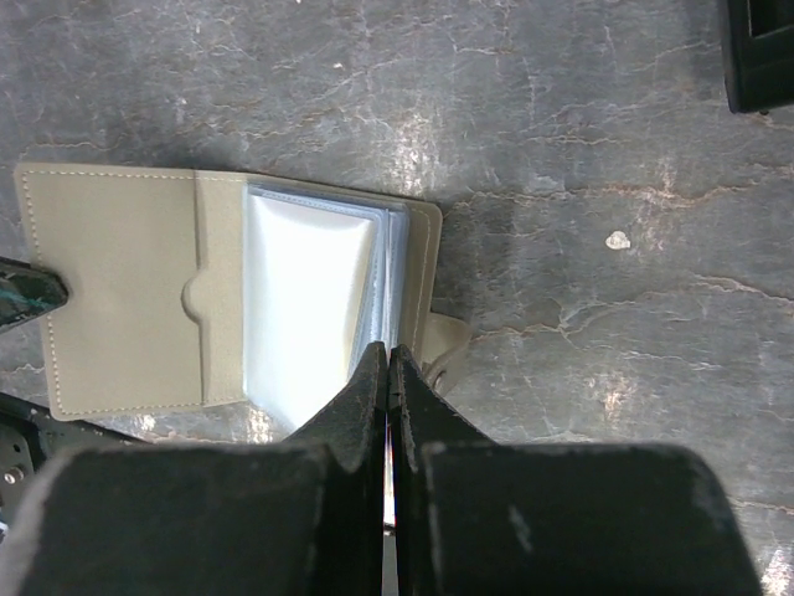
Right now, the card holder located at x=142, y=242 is 112mm from the gripper tips.
